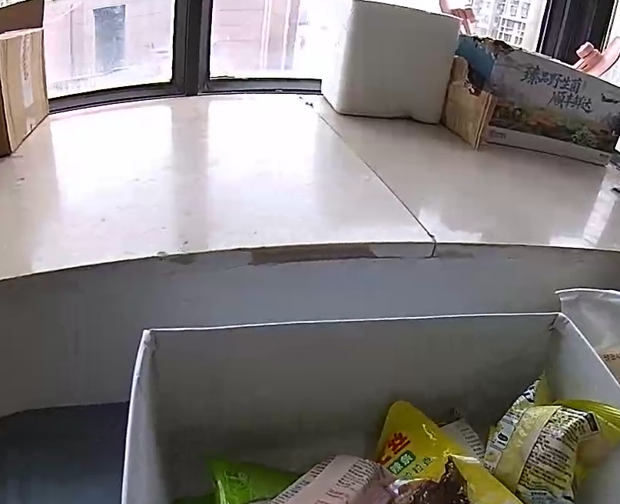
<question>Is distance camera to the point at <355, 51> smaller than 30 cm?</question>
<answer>No</answer>
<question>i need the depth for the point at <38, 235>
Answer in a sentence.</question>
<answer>Seen from the camera, the point at <38, 235> lies at a depth of 33.8 cm.</answer>
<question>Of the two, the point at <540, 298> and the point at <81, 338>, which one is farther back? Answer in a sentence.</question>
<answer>When the point at <540, 298> and the point at <81, 338> are compared by camera distance, the farther is the point at <540, 298>.</answer>
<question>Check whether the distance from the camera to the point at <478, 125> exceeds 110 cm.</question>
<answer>No</answer>
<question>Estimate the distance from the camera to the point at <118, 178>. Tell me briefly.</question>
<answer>The depth at the point at <118, 178> is 43.5 cm.</answer>
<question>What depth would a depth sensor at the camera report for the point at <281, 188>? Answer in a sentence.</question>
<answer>Measured from the camera, the point at <281, 188> is 42.3 cm away.</answer>
